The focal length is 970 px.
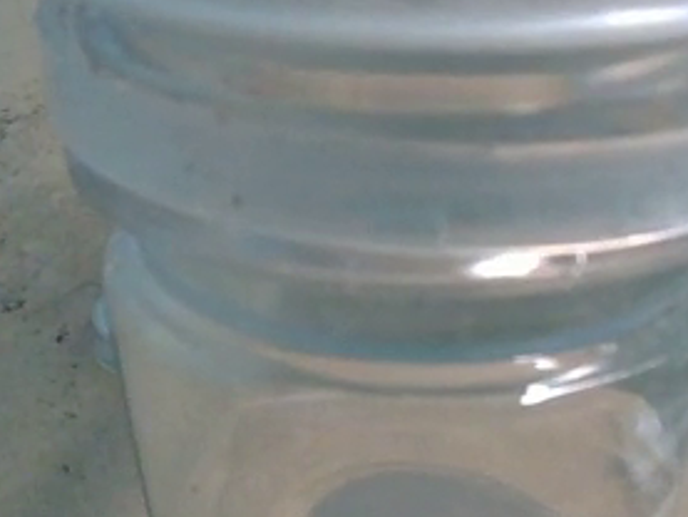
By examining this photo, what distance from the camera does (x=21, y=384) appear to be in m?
0.272

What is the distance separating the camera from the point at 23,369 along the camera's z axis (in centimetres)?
27.9

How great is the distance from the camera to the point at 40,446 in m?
0.250

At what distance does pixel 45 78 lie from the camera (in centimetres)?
48.5
